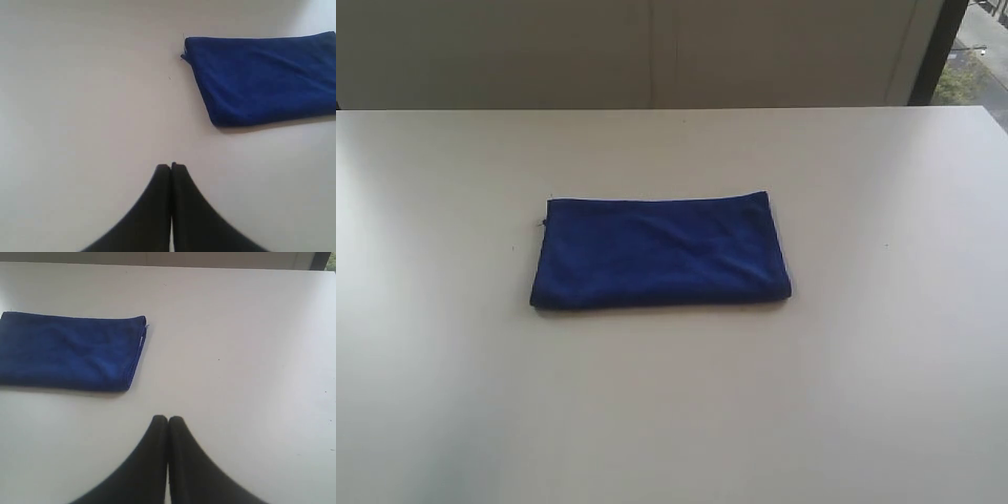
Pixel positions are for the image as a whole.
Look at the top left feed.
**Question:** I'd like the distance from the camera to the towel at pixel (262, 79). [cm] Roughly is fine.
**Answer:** 40 cm

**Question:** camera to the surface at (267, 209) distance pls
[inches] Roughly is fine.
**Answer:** 11 in

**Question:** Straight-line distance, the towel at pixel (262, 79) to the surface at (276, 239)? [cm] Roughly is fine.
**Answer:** 23 cm

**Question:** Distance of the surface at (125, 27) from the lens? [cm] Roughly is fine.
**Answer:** 46 cm

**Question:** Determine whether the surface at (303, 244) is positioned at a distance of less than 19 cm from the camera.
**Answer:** No

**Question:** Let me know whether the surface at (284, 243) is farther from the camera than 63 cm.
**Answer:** No

